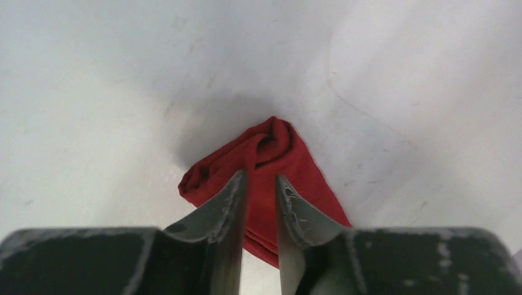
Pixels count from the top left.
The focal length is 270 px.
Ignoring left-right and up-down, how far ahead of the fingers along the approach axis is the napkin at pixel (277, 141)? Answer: approx. 33 mm
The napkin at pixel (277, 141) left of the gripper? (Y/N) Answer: N
